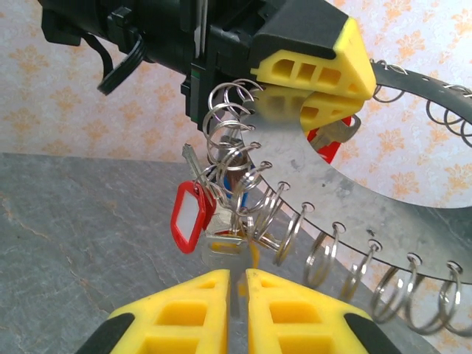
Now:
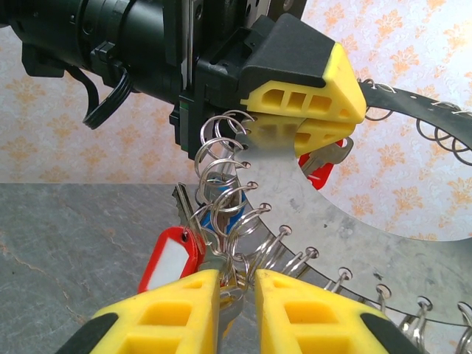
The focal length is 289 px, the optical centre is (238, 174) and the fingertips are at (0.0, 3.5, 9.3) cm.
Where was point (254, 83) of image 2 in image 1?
[265, 52]
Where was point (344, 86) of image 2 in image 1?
[355, 60]
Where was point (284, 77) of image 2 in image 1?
[295, 46]
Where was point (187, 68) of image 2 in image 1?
[200, 36]
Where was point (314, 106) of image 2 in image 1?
[323, 79]
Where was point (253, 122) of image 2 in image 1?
[261, 92]
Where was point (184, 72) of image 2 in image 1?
[197, 40]
